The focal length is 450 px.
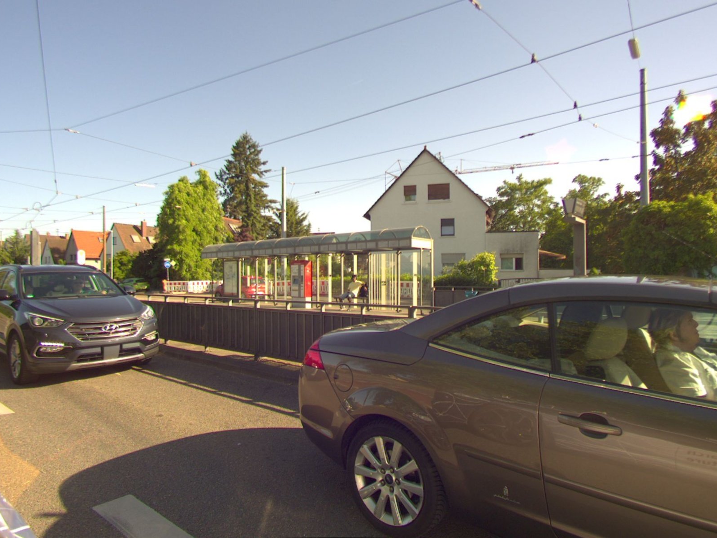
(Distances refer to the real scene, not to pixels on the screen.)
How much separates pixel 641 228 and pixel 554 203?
1465 inches

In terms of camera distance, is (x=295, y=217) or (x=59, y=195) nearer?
(x=59, y=195)

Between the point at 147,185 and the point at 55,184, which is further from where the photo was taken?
the point at 147,185

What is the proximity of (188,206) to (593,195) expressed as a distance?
39.6 metres

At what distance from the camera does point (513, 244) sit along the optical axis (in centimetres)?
3480

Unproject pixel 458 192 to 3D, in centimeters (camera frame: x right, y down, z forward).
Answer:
(793, -596, 3593)

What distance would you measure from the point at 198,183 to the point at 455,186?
93.9ft

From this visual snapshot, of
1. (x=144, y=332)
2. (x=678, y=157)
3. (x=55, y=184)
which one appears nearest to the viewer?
(x=144, y=332)

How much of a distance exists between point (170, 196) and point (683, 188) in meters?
41.4

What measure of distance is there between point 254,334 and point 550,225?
55263 mm

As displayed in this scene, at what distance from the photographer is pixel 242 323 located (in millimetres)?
7184

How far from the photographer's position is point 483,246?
1395 inches

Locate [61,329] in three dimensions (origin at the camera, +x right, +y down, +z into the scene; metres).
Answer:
(-4.11, 0.81, 6.00)

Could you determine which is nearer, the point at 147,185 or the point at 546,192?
the point at 147,185

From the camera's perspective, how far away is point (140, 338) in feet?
22.5

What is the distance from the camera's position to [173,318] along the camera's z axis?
8.42 meters

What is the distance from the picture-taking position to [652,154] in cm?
2412

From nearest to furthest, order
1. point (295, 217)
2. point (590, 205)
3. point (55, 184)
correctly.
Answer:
point (55, 184)
point (590, 205)
point (295, 217)

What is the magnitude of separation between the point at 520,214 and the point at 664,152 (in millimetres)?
33825

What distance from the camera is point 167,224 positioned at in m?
44.0

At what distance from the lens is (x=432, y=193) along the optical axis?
36.5 metres

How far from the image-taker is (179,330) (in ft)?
27.3

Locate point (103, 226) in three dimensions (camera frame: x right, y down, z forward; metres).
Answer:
(-33.28, -5.45, 56.78)
